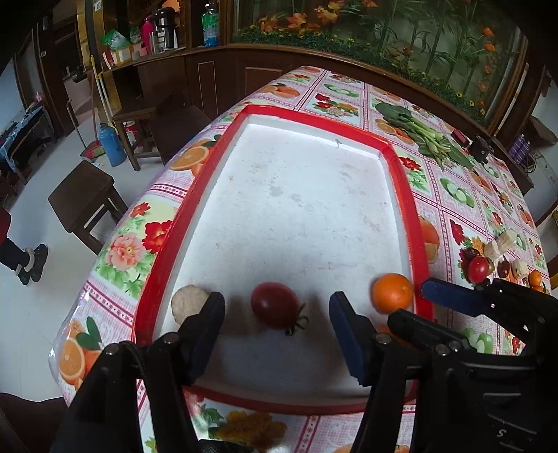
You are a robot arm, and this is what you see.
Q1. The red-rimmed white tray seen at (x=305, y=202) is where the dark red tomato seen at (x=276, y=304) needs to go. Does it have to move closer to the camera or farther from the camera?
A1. farther

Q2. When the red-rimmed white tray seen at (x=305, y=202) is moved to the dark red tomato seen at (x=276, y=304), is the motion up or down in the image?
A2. down

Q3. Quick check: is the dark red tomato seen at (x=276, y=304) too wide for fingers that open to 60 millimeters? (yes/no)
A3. No.

